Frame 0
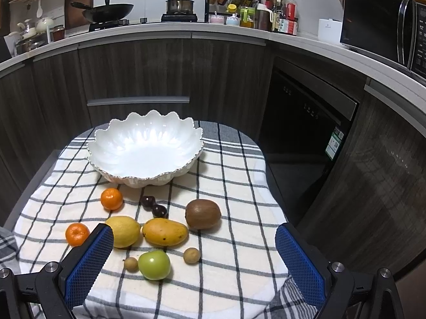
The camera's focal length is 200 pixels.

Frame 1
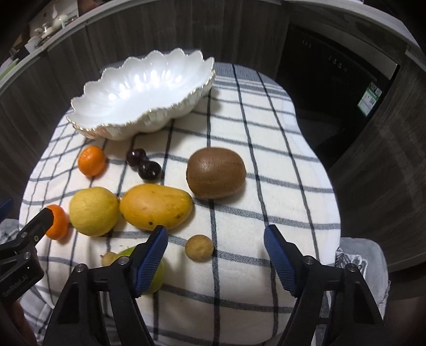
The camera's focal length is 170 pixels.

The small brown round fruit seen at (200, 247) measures 1.1 inches across.
